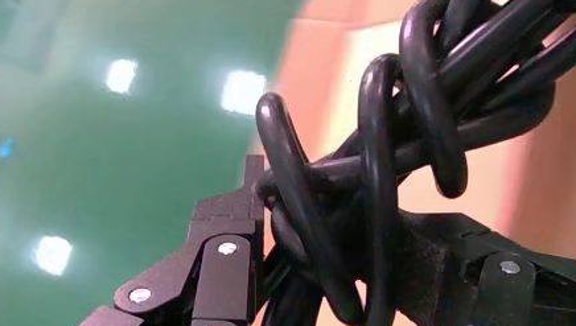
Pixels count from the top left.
the spot at pixel 330,112 depth (from camera) = 15.6 in.
which farther the spot at pixel 179,73 vs the spot at pixel 527,85 = The spot at pixel 179,73.
farther one between the spot at pixel 399,273 and the spot at pixel 127,115 = The spot at pixel 127,115.
depth of the spot at pixel 316,153 = 15.6 in.
